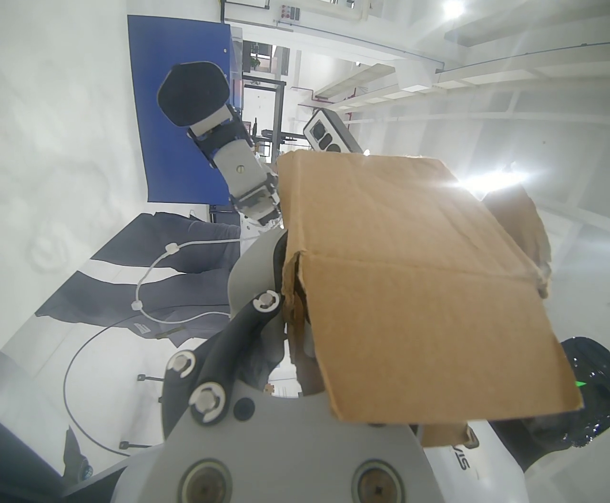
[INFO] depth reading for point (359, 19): 462cm
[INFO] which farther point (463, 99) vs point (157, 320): point (463, 99)
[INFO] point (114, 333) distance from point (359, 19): 692cm
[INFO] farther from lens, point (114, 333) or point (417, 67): point (417, 67)
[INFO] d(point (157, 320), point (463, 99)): 690cm
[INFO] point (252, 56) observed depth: 585cm
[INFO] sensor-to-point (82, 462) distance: 59cm
